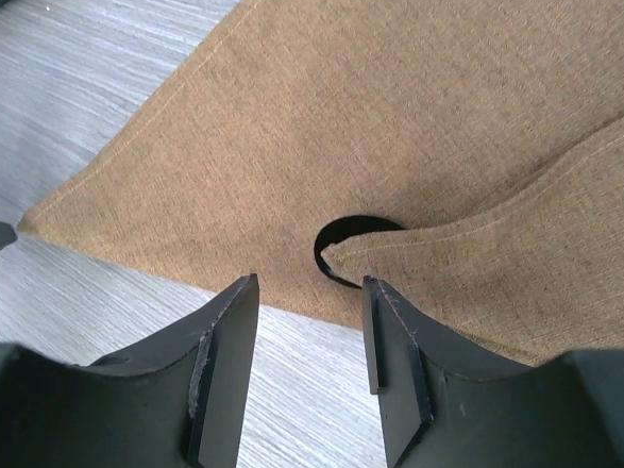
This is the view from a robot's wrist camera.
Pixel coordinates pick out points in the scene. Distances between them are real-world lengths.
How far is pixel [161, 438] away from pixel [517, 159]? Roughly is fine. roughly 19 cm
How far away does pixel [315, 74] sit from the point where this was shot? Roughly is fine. roughly 23 cm
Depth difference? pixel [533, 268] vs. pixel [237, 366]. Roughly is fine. roughly 8 cm
